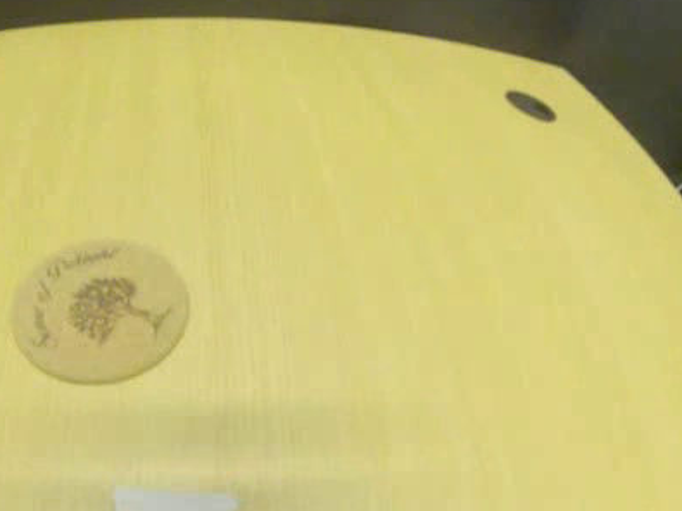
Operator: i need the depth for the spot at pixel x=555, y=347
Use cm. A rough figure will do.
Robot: 30 cm.
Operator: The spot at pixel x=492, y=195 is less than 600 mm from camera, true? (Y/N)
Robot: Y
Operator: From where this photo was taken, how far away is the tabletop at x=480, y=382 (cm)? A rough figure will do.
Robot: 27 cm or so.
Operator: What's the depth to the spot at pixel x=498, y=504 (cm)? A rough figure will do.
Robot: The spot at pixel x=498, y=504 sits about 23 cm away.
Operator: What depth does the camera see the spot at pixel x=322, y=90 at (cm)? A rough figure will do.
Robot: 44 cm.
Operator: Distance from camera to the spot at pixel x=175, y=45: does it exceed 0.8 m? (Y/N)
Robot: N
